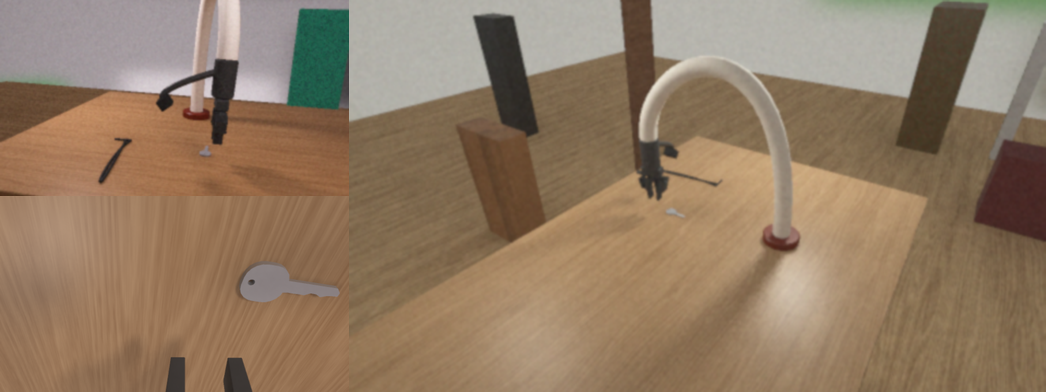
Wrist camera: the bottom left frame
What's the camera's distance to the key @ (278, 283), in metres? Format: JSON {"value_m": 0.139}
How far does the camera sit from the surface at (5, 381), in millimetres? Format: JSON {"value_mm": 210}
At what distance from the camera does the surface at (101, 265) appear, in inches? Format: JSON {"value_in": 5.4}
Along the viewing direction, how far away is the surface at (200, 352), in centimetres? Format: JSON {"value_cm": 18.3}
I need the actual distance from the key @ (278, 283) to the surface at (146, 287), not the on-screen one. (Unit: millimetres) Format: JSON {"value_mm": 75}
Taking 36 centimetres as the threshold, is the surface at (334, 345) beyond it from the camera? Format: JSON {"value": false}
